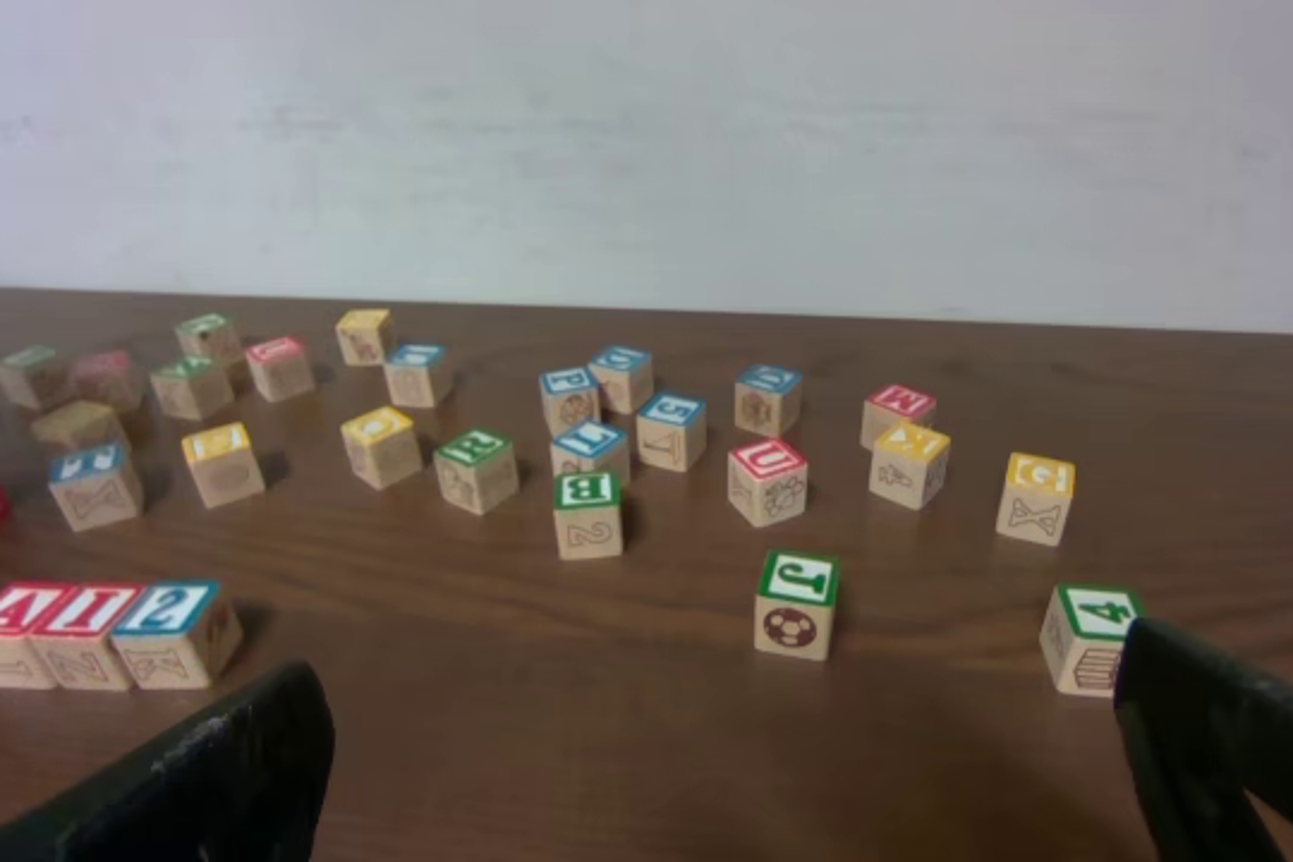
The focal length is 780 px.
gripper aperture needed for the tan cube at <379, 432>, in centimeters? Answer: about 3.7cm
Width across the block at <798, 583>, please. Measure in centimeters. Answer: about 3.0cm
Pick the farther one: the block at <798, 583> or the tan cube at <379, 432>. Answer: the tan cube
